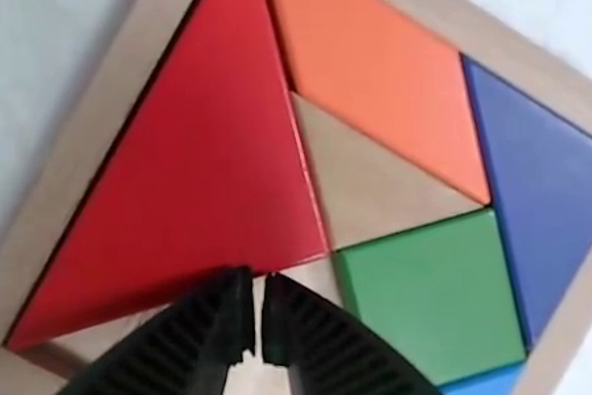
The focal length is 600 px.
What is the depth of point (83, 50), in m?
0.13
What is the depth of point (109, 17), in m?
0.13
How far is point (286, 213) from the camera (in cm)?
12.5
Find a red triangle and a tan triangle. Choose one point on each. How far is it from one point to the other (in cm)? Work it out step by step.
Red triangle: at (202, 190), depth ≈ 12.3 cm
Tan triangle: at (378, 196), depth ≈ 12.6 cm
Offset across the image ≈ 3.7 cm
Depth offset = 12.6 − 12.3 = 0.3 cm
Total distance = √(offset across the image² + depth offset²) = √(3.7² + 0.3²) = 3.7 cm
